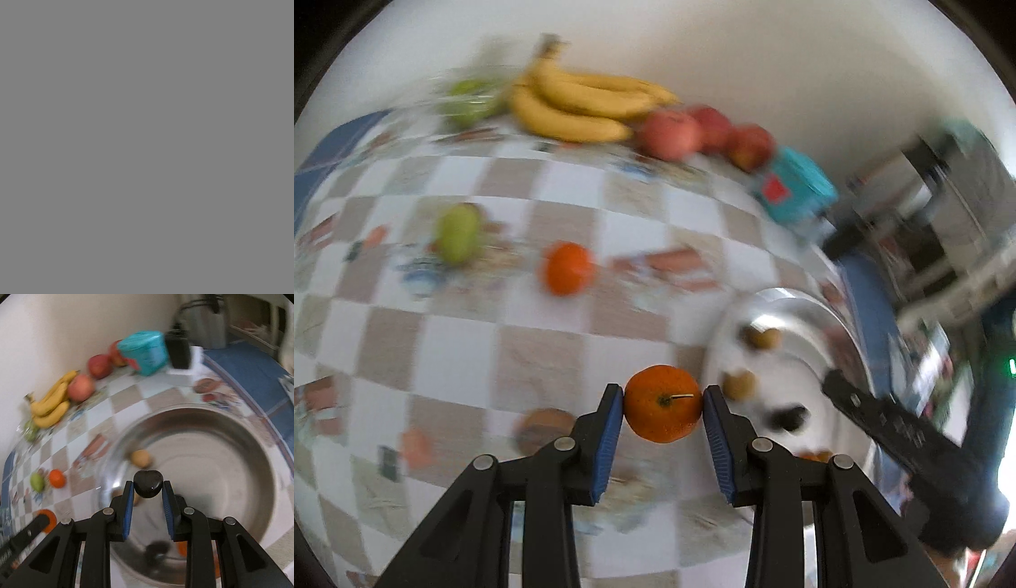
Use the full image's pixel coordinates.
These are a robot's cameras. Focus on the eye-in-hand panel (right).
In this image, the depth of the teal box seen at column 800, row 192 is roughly 0.293m.
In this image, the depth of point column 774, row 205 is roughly 0.332m.
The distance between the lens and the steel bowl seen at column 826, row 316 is 0.266m.
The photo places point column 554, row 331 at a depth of 0.192m.
